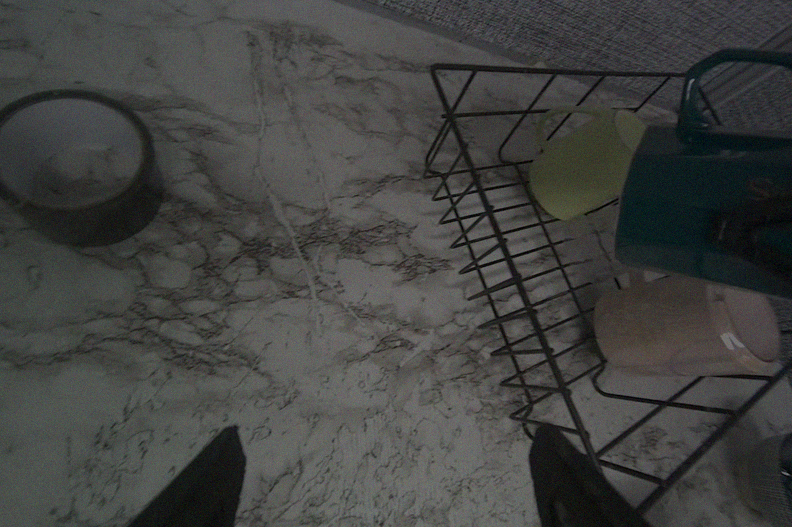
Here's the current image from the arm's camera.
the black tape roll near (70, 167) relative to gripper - left: 239 mm / up: 6 mm / forward: 218 mm
